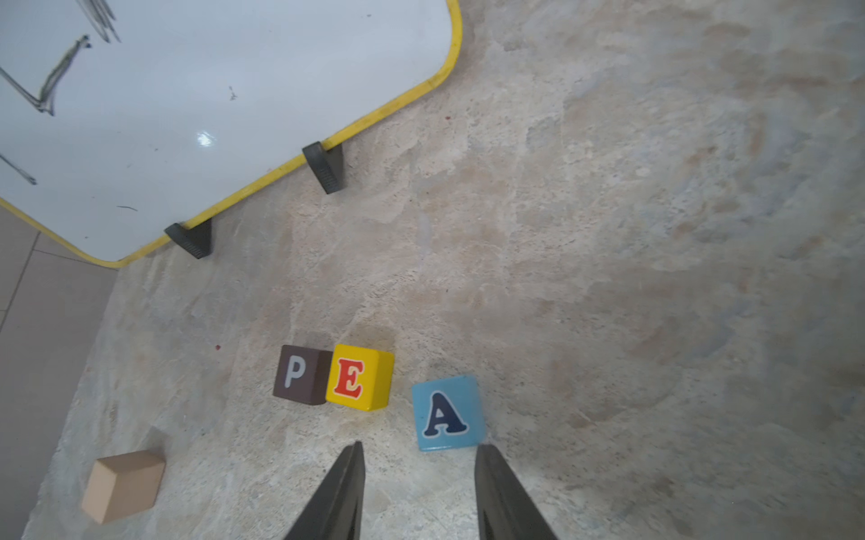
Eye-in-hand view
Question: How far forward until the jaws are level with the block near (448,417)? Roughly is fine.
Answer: 4cm

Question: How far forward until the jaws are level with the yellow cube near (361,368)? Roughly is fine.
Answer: 7cm

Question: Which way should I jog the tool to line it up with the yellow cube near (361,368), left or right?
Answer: left

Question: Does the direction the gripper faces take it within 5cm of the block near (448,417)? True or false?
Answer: true

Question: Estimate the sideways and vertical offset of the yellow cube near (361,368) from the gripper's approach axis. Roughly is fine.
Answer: left: 3cm, down: 2cm

